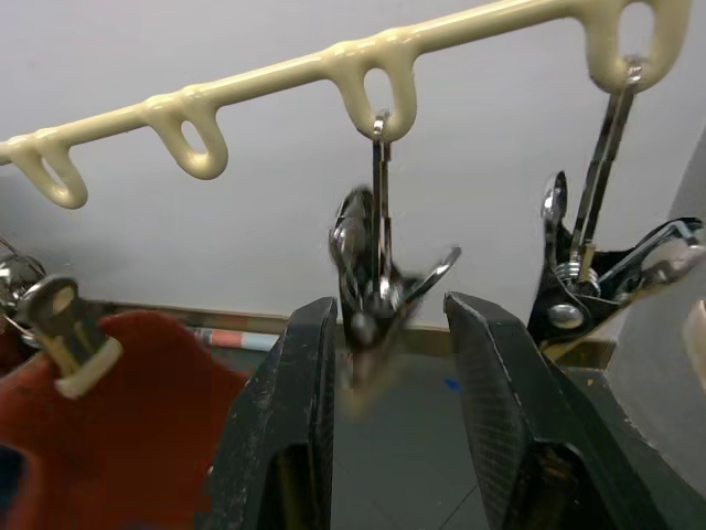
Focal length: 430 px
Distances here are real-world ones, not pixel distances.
Query: Distance, pixel (516, 487) to pixel (546, 378)?
Result: 1.7 cm
Query: Depth check: which is nearer the camera, pixel (696, 124) or pixel (516, 487)?
Result: pixel (516, 487)
Query: farther from camera: pixel (666, 204) or pixel (259, 409)?
Result: pixel (666, 204)
Query: Need depth of pixel (698, 147) from the camera.
Result: 68.8 cm
Query: What's the z-distance of pixel (36, 168) from the camera?
Result: 13.3 cm
Query: Please give distance of pixel (696, 124) from pixel (698, 147).
Result: 3.8 cm
